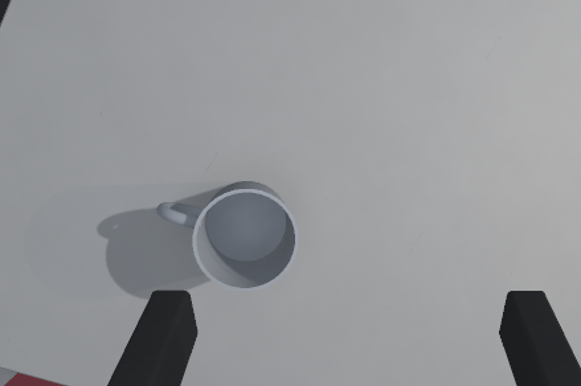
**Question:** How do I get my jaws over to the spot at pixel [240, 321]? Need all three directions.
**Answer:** Left 0.111 metres, down 0.293 metres, forward 0.285 metres.

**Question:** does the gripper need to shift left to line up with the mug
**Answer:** Yes.

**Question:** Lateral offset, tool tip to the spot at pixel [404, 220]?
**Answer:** Right 0.058 metres.

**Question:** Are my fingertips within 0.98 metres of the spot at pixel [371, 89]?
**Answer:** Yes.

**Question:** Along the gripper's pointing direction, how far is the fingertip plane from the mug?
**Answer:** 0.322 metres.

